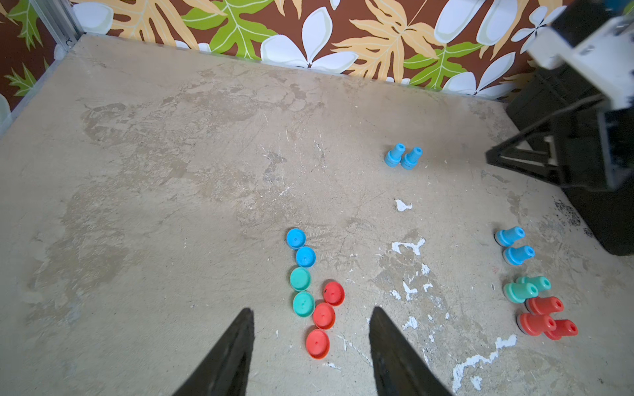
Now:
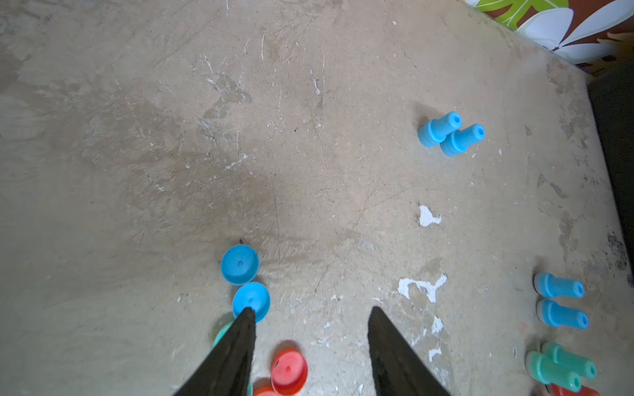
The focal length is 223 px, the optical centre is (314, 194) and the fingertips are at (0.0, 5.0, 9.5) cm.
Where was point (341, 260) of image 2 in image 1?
[352, 234]
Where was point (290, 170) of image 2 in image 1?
[313, 191]
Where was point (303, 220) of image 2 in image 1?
[325, 215]
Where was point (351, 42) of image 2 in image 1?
[333, 122]
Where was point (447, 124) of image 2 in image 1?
[397, 150]
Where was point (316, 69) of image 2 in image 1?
[317, 139]
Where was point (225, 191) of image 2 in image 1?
[281, 205]
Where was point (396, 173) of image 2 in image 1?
[375, 183]
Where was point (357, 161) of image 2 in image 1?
[350, 181]
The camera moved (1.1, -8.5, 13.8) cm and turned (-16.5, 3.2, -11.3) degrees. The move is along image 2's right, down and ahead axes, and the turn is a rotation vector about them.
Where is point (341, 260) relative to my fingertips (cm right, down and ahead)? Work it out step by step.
In image 1: (352, 234)
Lens distortion: small
Corrected for the turn = (352, 234) rotated by (16.5, -3.2, 11.3) degrees = (337, 175)
Parallax in y = 175 - 260 = -85 px
Pixels from centre = 175 - 194 = -19 px
Depth = (focal length · move down - pixels from centre · move ahead) / parallax = (223 · (-8.5) - (-19) · 13.8) / (-85) = (-1895.5 - (-262.2)) / (-85) = -1633.3 / (-85) = 19.2 cm
Right of the camera ≈ 2.4 cm
Down from the camera ≈ 5.4 cm
Offset = (right, down, depth) - fingertips = (2.4, 5.4, 19.2) - (0.0, 5.0, 9.5) = (2.4, 0.4, 9.7) cm
Between the fingers? no
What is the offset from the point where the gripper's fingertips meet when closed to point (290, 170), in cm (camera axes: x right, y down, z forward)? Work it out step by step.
In image 1: (313, 191)
Lens distortion: small
Corrected for the turn = (313, 191) rotated by (16.5, -3.2, 11.3) degrees = (307, 124)
Parallax in y = 124 - 170 = -46 px
Pixels from centre = 124 - 194 = -70 px
Depth = (focal length · move down - pixels from centre · move ahead) / parallax = (223 · (-8.5) - (-70) · 13.8) / (-46) = (-1895.5 - (-966)) / (-46) = -929.5 / (-46) = 20.2 cm
Right of the camera ≈ -2.2 cm
Down from the camera ≈ -2.0 cm
Offset = (right, down, depth) - fingertips = (-2.2, -2.0, 20.2) - (0.0, 5.0, 9.5) = (-2.2, -7.0, 10.7) cm
Between the fingers? no
